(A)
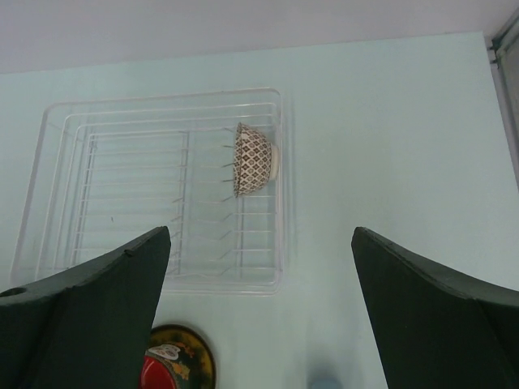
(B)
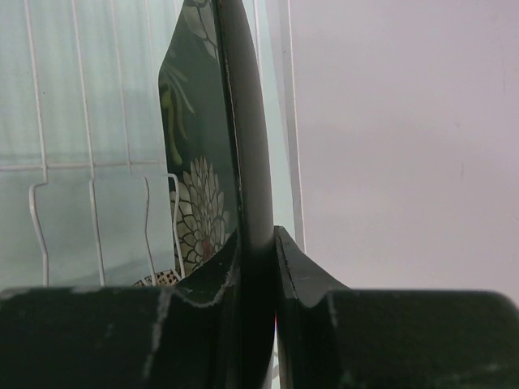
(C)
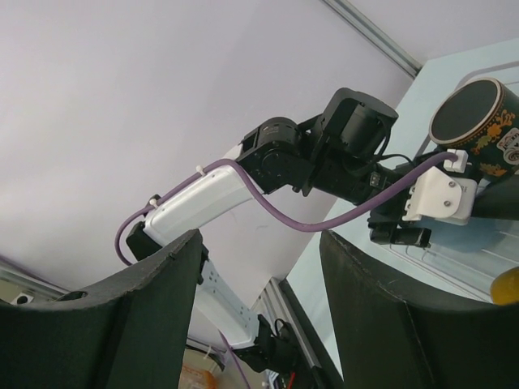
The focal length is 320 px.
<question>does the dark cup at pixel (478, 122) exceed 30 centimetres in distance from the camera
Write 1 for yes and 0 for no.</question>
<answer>1</answer>
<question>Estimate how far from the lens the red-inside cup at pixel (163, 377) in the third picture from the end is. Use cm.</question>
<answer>39.2 centimetres</answer>
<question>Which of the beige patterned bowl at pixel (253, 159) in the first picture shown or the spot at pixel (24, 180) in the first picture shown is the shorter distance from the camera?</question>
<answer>The beige patterned bowl at pixel (253, 159) in the first picture shown</answer>
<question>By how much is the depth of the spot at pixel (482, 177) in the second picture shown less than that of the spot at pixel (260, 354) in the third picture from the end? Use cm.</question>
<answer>16.4 centimetres</answer>
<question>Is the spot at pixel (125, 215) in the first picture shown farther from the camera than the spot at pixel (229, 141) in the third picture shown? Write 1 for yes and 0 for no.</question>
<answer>0</answer>
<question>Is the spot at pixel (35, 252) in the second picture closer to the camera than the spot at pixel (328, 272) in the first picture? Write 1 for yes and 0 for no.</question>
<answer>1</answer>
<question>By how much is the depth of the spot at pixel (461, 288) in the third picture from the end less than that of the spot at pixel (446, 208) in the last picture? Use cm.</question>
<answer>22.6 centimetres</answer>
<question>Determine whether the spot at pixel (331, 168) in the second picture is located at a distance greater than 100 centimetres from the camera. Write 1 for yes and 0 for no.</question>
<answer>0</answer>
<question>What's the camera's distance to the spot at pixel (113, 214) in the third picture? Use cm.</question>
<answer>82.5 centimetres</answer>
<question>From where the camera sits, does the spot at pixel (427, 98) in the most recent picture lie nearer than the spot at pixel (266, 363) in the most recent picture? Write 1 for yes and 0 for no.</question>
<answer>0</answer>
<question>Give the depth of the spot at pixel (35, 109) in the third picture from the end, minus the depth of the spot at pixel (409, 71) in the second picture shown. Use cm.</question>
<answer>30.7 centimetres</answer>
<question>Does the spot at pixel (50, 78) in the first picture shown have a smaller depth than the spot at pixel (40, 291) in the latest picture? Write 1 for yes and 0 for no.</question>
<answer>1</answer>
